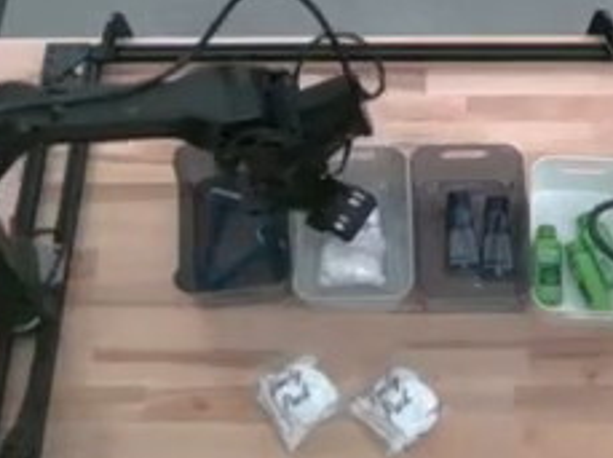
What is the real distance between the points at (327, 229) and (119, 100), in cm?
25.6
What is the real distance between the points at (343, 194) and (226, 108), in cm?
18.6
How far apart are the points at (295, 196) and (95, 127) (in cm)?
24.6
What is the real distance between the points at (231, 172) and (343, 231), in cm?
15.9
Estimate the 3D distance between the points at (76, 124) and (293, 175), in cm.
23.3
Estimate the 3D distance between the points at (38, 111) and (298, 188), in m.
0.278
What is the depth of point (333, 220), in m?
0.867
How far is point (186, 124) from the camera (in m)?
0.731
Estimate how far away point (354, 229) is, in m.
0.869
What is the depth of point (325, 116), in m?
0.800
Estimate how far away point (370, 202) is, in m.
0.873
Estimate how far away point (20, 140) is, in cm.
67.6
